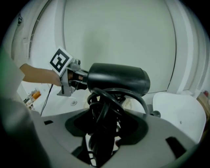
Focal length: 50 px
please estimate depth for the black hair dryer @ (118, 78)
Round it. Answer in a sentence.
The distance from the camera to the black hair dryer @ (118, 78) is 9 cm.
How far from the camera would you say the spot at (151, 91) is? Round it. Answer in a sentence.
The photo places the spot at (151, 91) at a depth of 58 cm.
Tell me the distance between the camera and the spot at (118, 74). Round it. Answer in a sentence.
In this image, the depth of the spot at (118, 74) is roughly 9 cm.
